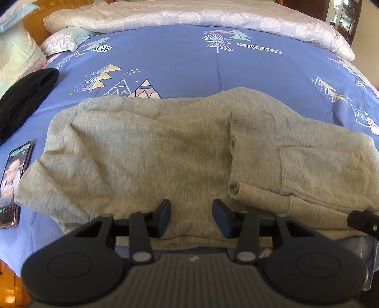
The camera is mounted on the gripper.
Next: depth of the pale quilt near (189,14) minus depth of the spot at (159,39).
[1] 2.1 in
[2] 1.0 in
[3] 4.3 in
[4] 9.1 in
[3]
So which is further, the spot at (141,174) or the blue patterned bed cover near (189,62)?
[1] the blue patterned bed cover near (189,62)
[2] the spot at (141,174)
[1]
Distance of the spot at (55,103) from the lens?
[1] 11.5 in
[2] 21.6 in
[1]
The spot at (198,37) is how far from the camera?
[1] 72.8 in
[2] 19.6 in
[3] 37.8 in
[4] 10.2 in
[2]
